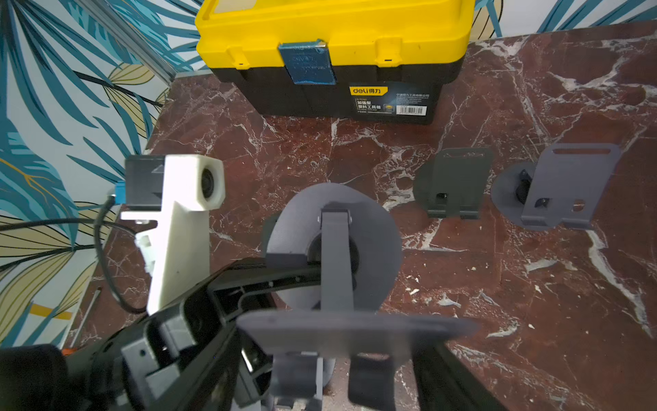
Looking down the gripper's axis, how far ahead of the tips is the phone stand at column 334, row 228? ~4.9 cm
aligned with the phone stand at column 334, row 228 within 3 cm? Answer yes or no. yes
